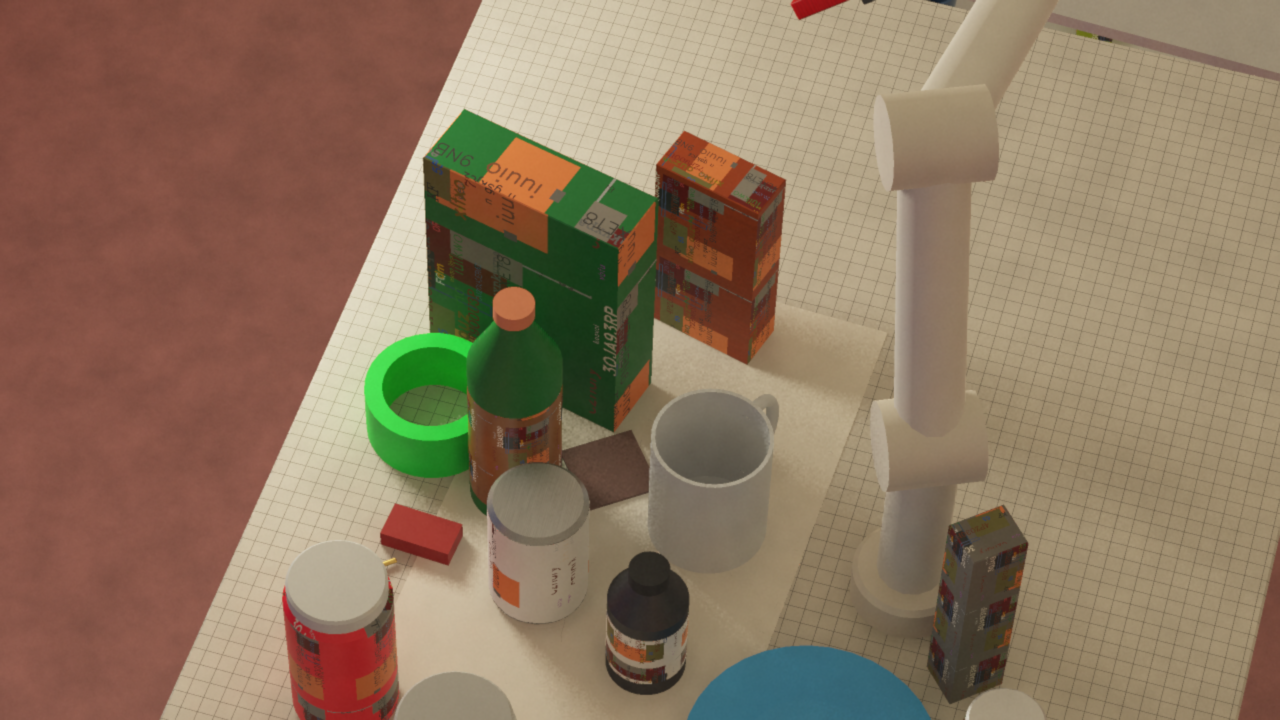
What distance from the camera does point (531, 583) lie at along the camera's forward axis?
2573mm

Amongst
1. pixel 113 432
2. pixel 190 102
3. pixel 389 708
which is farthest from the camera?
pixel 190 102

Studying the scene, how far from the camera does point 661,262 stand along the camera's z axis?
2.74 m

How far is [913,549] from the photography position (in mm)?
2557

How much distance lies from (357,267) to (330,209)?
91 mm

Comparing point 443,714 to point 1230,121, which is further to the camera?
point 1230,121

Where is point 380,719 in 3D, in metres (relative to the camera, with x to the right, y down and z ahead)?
(-0.187, 0.259, 2.547)

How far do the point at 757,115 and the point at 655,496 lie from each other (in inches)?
17.62

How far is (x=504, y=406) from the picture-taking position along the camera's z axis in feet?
8.39

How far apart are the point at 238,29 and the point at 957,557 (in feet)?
6.25

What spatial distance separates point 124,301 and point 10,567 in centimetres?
36.7

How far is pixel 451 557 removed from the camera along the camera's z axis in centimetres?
265.2

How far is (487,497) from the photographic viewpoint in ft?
8.72

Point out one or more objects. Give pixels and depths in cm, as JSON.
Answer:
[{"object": "can", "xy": [538, 542], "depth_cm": 253.4}, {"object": "box", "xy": [717, 246], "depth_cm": 268.4}]

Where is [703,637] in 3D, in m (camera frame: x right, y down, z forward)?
(0.047, 0.205, 2.616)

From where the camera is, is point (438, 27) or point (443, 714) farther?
point (438, 27)

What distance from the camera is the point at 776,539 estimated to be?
2671mm

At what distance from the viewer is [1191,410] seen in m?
2.76
